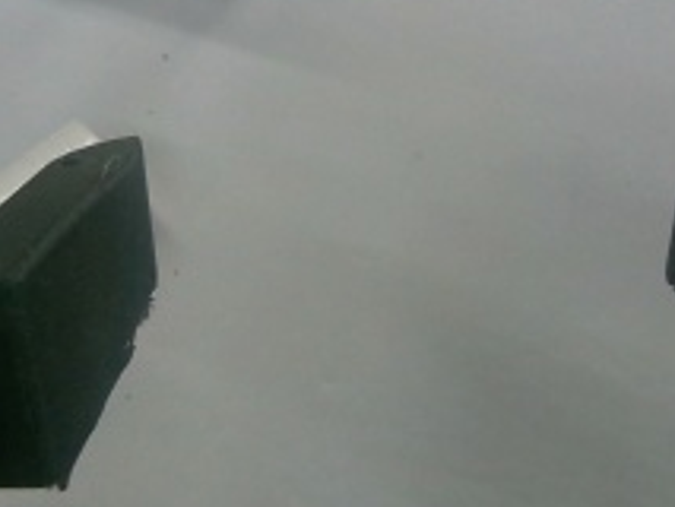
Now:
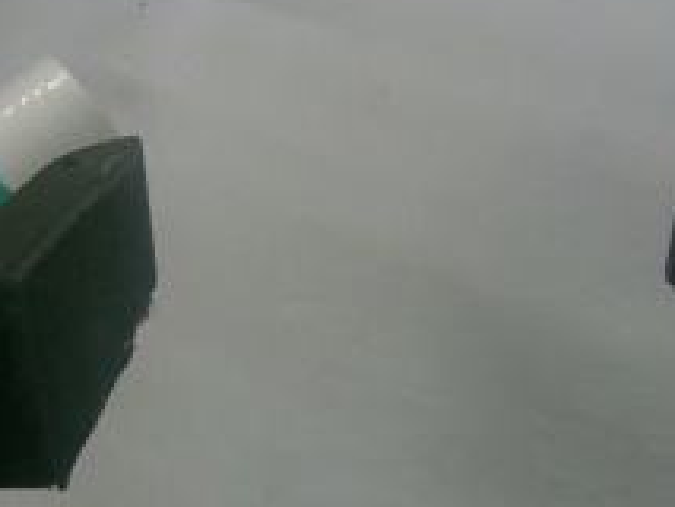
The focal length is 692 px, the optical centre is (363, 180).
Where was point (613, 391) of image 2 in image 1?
[666, 479]
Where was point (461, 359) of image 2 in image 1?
[508, 444]
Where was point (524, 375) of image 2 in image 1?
[574, 461]
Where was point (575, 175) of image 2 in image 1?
[616, 247]
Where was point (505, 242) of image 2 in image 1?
[548, 317]
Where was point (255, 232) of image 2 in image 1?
[288, 305]
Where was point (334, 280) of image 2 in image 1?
[373, 357]
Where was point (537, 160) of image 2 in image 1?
[576, 229]
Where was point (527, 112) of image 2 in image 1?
[564, 178]
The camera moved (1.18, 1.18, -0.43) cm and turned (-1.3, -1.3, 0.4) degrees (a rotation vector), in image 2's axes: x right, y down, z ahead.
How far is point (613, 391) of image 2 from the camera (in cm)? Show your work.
Same point in image 1: (666, 479)
Lens distortion: small
Without the rotation = (666, 479) rotated by (1.3, 1.3, -0.4) degrees = (684, 461)
Parallax in x = 684 - 613 = 71 px
Pixels from centre = 684 - 363 = 321 px
Depth = (focal length × move right - pixels from centre × move ahead) / parallax = (692 × 1.18 - 321 × (-0.43)) / 71 = (816.56 - (-138.03)) / 71 = 954.59 / 71 = 13.4 cm
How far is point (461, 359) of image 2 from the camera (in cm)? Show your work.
Same point in image 1: (508, 444)
Lens distortion: small
Without the rotation = (508, 444) rotated by (1.3, 1.3, -0.4) degrees = (525, 426)
Parallax in y = 426 - 359 = 67 px
Pixels from centre = 426 - 180 = 246 px
Depth = (focal length × move down - pixels from centre × move ahead) / parallax = (692 × 1.18 - 246 × (-0.43)) / 67 = (816.56 - (-105.78)) / 67 = 922.34 / 67 = 13.8 cm
